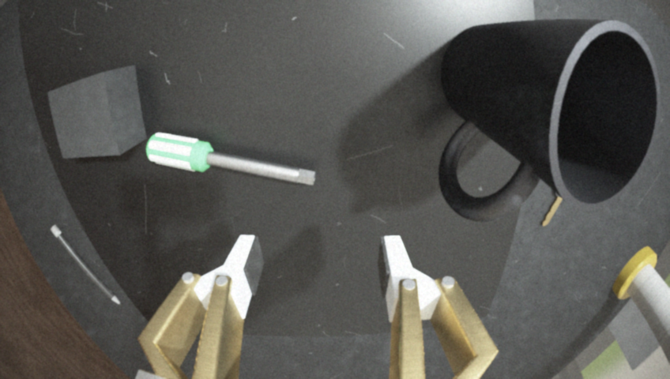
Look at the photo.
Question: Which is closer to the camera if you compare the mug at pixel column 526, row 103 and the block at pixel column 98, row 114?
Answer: The mug.

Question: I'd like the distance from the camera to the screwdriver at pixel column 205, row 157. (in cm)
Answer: About 16.0 cm.

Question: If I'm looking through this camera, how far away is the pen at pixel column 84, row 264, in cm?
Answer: About 25.1 cm.

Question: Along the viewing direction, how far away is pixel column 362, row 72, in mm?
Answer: About 148 mm.

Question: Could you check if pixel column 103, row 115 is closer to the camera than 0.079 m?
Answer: No.

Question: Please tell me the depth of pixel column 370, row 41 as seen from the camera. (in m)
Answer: About 0.139 m.

